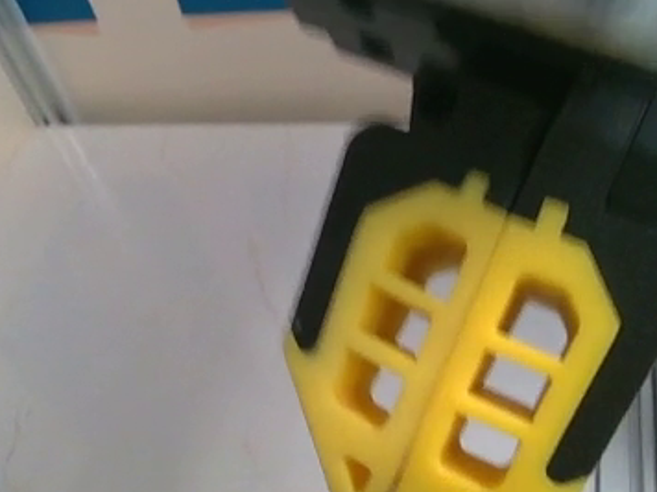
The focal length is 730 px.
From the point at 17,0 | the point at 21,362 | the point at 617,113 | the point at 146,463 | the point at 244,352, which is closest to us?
the point at 617,113

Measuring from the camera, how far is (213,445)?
584 mm

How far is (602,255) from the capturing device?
9.8cm

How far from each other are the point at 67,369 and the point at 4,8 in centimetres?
46.4

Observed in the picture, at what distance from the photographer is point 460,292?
0.107 metres

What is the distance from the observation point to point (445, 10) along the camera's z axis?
0.103m

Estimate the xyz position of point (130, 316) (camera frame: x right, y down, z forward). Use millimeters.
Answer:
(-191, 68, 699)

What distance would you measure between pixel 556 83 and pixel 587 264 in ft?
0.085

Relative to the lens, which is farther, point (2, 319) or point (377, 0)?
point (2, 319)

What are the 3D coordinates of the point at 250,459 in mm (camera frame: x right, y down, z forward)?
(-62, 169, 568)

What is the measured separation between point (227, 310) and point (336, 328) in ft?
1.889

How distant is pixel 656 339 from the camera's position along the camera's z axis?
0.320 ft

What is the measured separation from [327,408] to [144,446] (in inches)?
20.45

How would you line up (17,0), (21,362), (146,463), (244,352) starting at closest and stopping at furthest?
(146,463)
(244,352)
(21,362)
(17,0)

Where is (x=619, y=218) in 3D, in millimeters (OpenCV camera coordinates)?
(39, -4, 97)

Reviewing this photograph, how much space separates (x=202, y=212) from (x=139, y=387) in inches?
8.59

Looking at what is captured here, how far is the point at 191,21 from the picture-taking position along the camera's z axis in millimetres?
828

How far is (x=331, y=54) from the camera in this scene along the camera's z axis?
2.673 ft

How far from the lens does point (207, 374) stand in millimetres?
633

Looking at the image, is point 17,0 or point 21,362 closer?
point 21,362

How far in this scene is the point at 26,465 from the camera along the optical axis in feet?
1.978

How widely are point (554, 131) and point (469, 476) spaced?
0.177 feet

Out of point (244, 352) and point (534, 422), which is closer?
point (534, 422)
